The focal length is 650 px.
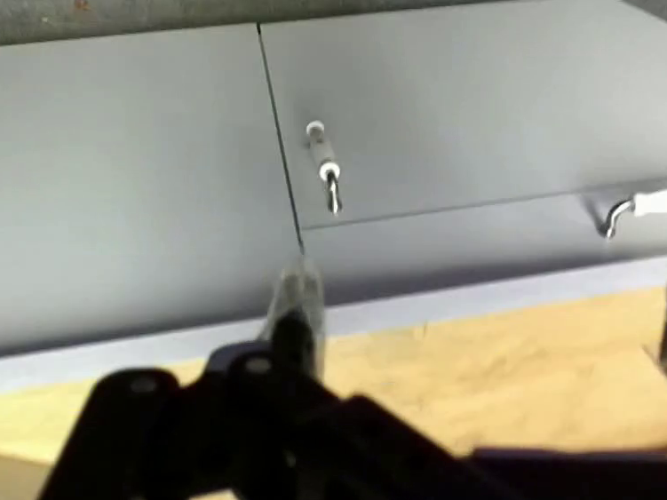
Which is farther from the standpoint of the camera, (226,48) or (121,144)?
(226,48)

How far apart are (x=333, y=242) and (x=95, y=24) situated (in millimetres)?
865

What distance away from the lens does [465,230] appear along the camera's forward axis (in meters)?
0.50

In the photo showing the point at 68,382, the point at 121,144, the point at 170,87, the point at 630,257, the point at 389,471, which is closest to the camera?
the point at 389,471

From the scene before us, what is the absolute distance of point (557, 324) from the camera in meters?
0.43

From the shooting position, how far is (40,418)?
0.41 m

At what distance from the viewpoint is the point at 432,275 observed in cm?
45.6

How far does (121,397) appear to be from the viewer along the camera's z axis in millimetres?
107

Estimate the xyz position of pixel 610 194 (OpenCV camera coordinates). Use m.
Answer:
(0.234, -0.047, 0.542)

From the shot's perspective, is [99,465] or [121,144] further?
[121,144]

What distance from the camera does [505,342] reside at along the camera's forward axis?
431mm

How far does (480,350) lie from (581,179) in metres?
0.22

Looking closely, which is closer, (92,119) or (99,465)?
(99,465)

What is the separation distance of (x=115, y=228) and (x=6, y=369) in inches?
6.57

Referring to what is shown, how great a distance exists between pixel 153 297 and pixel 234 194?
0.15 metres

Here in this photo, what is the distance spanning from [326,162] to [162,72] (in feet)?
1.27

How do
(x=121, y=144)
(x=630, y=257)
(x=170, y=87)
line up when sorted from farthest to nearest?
(x=170, y=87) → (x=121, y=144) → (x=630, y=257)

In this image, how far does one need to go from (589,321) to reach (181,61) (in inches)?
26.69

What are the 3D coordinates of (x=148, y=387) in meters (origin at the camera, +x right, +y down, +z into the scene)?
(-0.031, 0.023, 0.109)

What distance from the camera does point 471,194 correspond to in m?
0.55

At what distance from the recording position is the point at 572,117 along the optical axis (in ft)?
2.26

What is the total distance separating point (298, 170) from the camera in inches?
23.79

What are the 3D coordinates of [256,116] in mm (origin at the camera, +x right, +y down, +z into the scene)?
(-85, -147, 723)
